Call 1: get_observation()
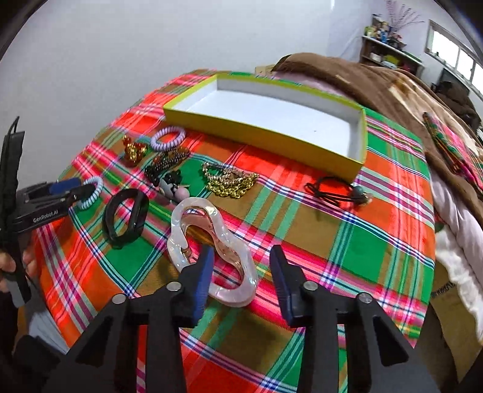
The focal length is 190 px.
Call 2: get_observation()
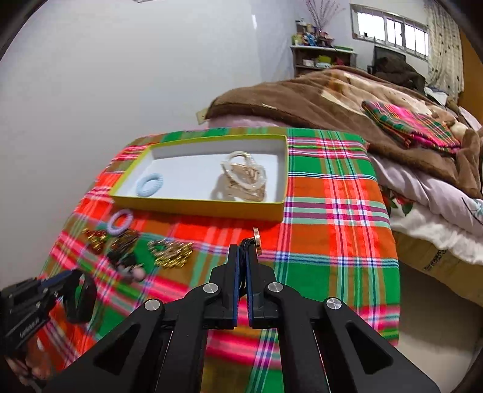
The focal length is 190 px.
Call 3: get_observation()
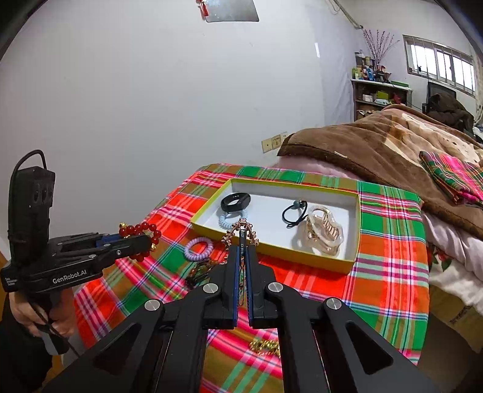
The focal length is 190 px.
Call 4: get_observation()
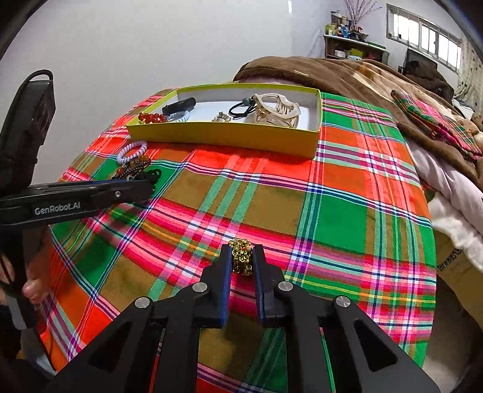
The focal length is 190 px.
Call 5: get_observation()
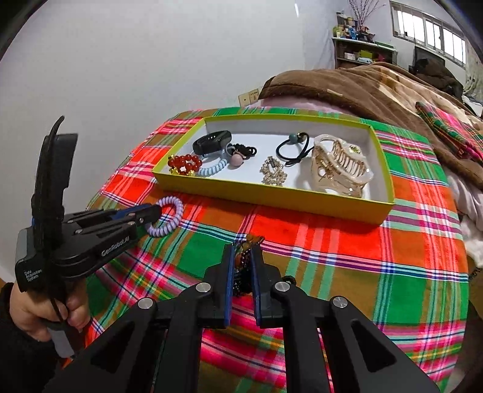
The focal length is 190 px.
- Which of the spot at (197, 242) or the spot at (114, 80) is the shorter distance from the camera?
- The spot at (197, 242).
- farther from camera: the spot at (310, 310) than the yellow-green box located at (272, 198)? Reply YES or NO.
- NO.
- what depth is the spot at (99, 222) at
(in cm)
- Roughly 16.9 centimeters.
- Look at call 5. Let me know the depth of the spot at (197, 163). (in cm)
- Roughly 24.1 centimeters.
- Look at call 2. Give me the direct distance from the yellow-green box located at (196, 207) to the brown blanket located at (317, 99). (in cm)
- Roughly 52.6 centimeters.
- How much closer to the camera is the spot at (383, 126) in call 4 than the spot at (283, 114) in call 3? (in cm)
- 104.5 centimeters.
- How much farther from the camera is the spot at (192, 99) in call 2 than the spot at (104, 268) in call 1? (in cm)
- 92.8 centimeters.
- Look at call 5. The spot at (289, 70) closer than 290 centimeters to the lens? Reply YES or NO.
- YES.
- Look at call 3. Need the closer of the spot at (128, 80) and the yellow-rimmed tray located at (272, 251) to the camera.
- The yellow-rimmed tray located at (272, 251).
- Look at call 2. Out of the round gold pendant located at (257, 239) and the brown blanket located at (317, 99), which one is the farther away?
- The brown blanket.
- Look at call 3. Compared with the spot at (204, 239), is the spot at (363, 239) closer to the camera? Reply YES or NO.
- YES.
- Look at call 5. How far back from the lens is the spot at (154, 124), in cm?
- Roughly 81.5 centimeters.
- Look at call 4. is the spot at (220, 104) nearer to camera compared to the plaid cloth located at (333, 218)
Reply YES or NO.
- NO.
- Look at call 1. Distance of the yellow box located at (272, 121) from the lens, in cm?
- Roughly 25.1 centimeters.
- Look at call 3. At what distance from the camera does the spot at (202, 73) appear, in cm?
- Roughly 83.5 centimeters.
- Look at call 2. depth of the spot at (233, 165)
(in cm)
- Roughly 24.8 centimeters.
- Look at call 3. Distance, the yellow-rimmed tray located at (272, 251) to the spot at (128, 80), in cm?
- Roughly 93.2 centimeters.
